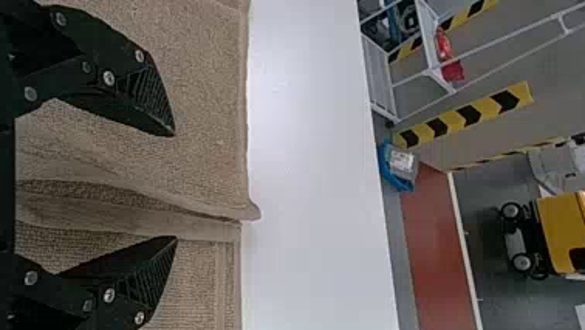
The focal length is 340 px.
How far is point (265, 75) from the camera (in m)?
0.336
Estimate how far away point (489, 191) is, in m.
3.583
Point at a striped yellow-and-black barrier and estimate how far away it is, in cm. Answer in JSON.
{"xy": [488, 107], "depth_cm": 186.0}
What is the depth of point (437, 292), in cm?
221.6
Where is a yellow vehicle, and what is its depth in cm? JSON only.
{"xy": [556, 225], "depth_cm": 315.1}
